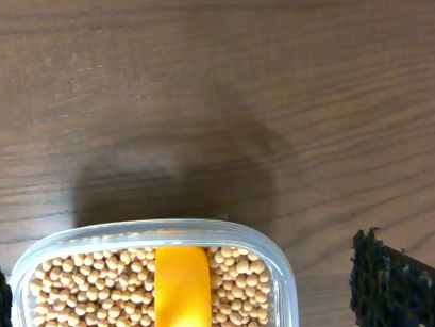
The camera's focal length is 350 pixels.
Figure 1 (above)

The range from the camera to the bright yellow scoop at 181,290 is 7.3 in.
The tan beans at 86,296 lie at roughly 7.6 in from the camera.
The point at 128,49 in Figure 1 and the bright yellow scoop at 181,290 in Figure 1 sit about 6.2 in from each other.
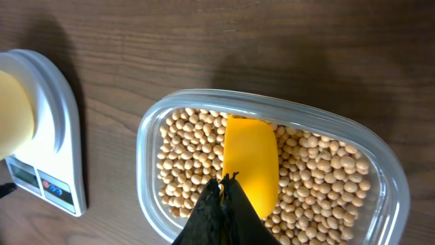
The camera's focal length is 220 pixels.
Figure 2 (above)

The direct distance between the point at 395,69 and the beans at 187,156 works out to 6.2 in.
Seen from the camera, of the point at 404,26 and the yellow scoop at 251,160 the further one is the point at 404,26.
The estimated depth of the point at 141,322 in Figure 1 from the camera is 7.9 in.
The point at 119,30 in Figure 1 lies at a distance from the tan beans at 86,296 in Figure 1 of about 6.7 in.
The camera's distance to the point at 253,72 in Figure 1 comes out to 9.5 in.
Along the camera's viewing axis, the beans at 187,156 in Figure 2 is 6.3 in out.
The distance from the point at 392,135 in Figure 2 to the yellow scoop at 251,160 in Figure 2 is 4.7 in.
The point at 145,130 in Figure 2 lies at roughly 6.0 in from the camera.
